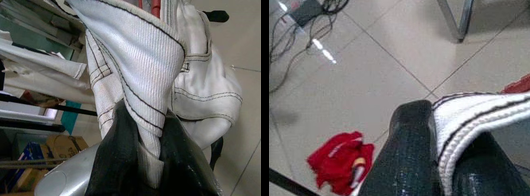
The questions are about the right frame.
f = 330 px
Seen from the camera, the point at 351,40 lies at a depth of 142.9 centimeters.
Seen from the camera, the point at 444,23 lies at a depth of 122.4 centimeters.
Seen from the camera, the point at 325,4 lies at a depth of 169.8 centimeters.
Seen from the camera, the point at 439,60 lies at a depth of 113.1 centimeters.
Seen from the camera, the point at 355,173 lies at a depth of 98.3 centimeters.
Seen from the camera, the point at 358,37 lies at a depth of 141.6 centimeters.
